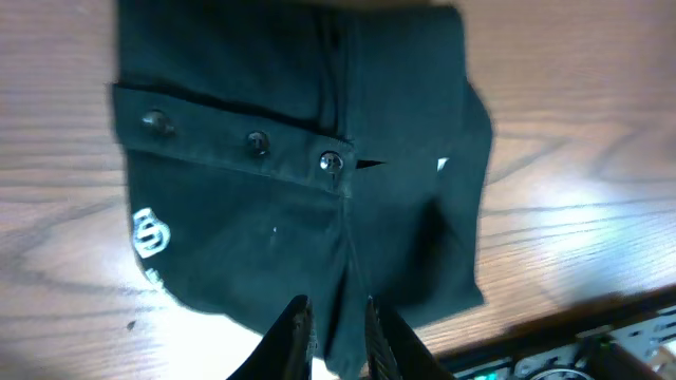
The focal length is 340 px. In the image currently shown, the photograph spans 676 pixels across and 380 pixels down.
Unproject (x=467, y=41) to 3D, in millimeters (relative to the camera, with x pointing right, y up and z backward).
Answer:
(88, 103, -236)

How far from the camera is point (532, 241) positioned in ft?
1.054

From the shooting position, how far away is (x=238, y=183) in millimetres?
211

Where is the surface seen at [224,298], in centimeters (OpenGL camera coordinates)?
(-7.9, -7.4, -23.4)

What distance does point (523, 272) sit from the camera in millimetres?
332

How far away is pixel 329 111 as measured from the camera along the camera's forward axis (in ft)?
0.703

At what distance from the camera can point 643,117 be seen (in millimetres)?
310

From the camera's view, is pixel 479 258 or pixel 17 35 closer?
pixel 17 35

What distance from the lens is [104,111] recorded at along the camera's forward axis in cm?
18.8

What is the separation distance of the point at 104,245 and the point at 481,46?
28.3 centimetres

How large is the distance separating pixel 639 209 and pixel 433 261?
9.83 inches

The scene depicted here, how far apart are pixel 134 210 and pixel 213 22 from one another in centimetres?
11.8

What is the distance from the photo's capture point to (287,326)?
74 mm

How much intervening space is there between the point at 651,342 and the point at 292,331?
493mm

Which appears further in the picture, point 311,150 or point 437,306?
point 437,306

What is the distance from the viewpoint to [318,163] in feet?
0.712

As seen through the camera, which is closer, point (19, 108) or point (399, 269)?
point (19, 108)

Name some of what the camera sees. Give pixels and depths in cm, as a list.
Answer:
- white round logo (148, 234): 20.7 cm
- small white label (442, 164): 25.6 cm
